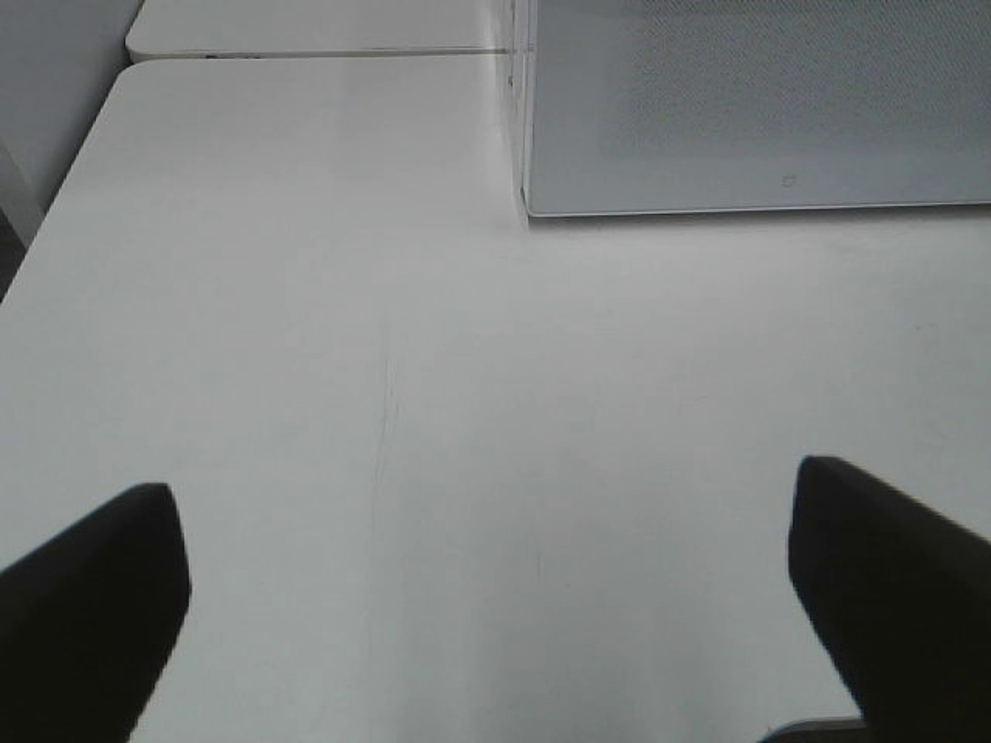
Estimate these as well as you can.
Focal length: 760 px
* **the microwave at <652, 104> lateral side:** right
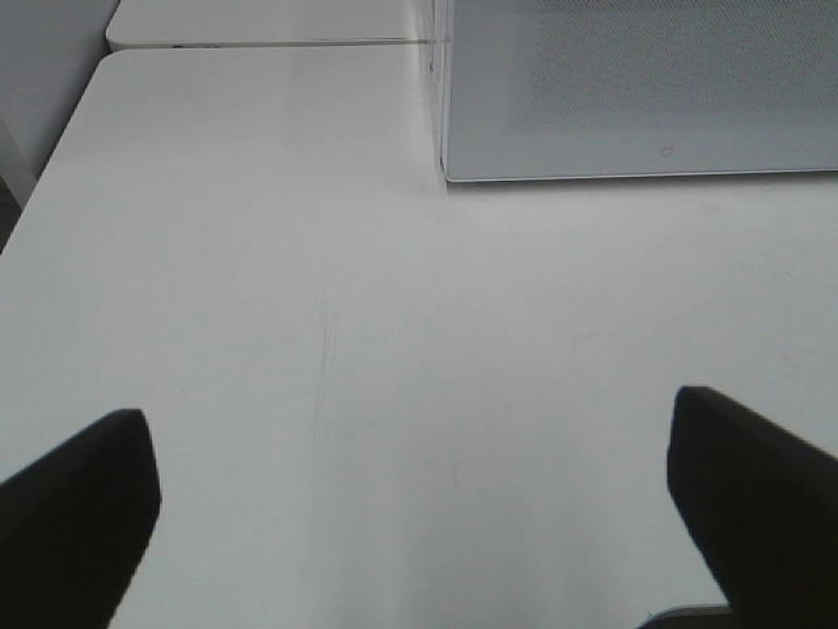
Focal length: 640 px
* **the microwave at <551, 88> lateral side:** right
